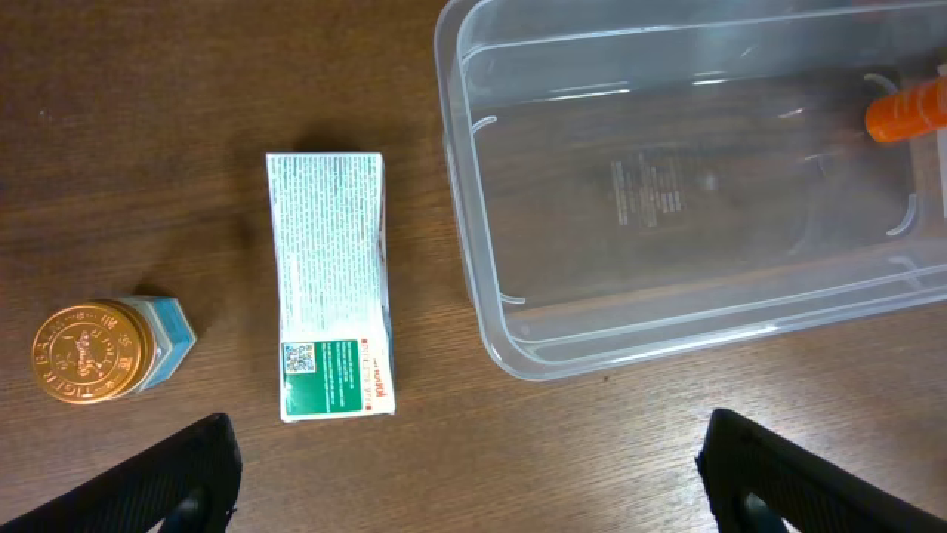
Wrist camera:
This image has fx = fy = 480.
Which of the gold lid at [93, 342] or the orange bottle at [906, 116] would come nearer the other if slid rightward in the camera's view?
the gold lid

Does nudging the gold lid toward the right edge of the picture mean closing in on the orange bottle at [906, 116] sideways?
yes

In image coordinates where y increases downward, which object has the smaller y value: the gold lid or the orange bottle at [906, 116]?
the orange bottle

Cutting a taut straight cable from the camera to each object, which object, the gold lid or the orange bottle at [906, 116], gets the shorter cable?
the gold lid

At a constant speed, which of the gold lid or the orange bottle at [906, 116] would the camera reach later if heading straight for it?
the orange bottle

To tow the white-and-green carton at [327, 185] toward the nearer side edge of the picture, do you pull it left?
yes

